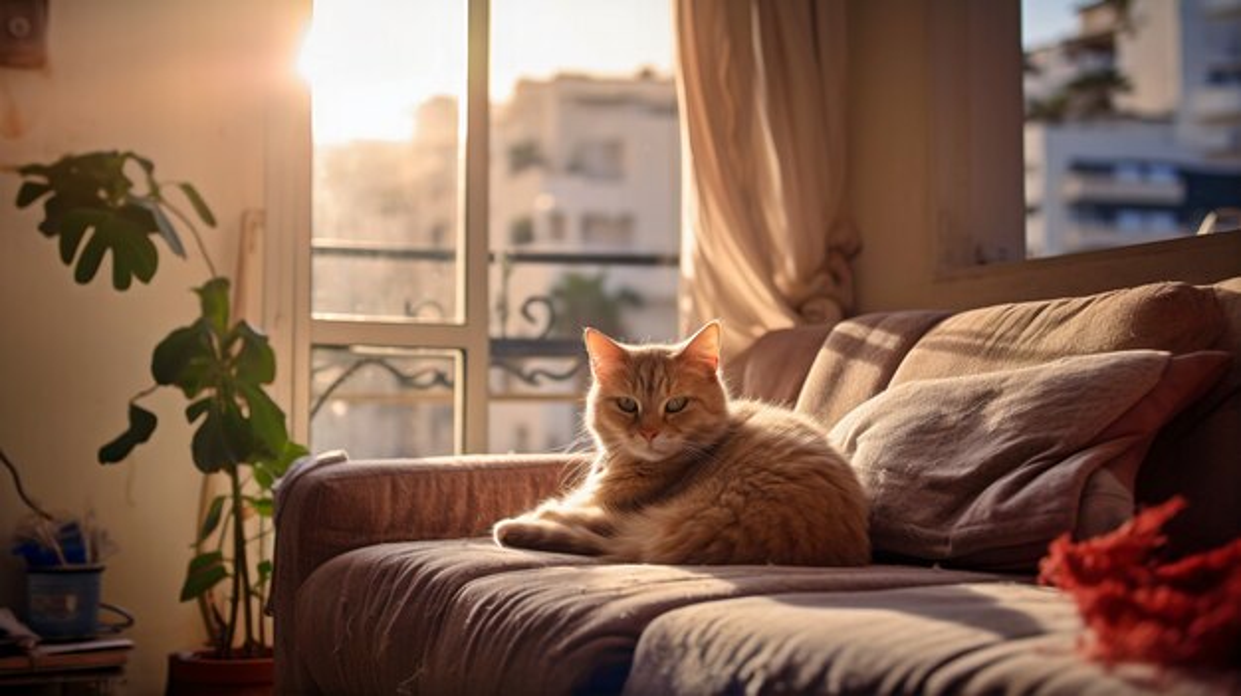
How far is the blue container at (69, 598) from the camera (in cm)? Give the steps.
Edges: (25, 603), (100, 603)
Physical size: about 17.4 cm
Apparent size = 100 - 25 = 75 px
Focal length: about 1370 px
Depth = focal length * physical size / apparent size = 1370 * 17.4 / 75 = 317.8 cm
